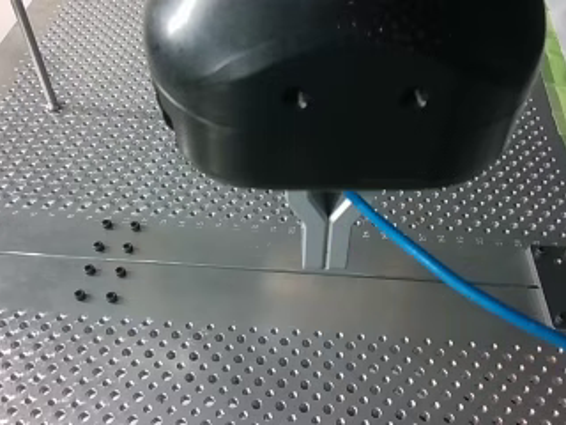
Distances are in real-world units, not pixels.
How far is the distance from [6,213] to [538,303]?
558mm

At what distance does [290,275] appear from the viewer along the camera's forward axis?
1.764 feet

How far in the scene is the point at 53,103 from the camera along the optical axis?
701 mm

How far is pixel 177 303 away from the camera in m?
0.513

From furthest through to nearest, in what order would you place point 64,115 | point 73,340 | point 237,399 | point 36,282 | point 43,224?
1. point 64,115
2. point 43,224
3. point 36,282
4. point 73,340
5. point 237,399

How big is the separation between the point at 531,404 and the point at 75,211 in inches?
19.19

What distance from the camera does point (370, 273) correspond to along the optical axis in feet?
1.774

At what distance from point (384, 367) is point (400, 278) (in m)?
0.100

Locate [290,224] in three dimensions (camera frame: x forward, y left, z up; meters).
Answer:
(0.583, -0.009, -0.013)

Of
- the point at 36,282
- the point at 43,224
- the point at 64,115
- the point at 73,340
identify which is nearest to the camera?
the point at 73,340

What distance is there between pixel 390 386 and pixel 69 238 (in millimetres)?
354

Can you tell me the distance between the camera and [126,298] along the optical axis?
51.6 cm

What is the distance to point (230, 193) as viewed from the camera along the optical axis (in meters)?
0.613

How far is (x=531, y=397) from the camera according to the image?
455 millimetres

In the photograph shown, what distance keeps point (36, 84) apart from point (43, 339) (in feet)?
1.335

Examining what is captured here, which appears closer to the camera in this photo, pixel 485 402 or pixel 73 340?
pixel 485 402

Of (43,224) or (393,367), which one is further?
(43,224)

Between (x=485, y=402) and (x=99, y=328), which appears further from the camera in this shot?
(x=99, y=328)

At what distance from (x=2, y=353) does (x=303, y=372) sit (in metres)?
0.267

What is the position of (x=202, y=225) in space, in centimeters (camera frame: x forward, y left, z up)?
(57.9, 8.7, -1.4)

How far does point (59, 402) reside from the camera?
1.461ft

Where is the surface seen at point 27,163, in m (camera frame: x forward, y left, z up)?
(0.640, 0.301, 0.057)

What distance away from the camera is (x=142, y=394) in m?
0.453
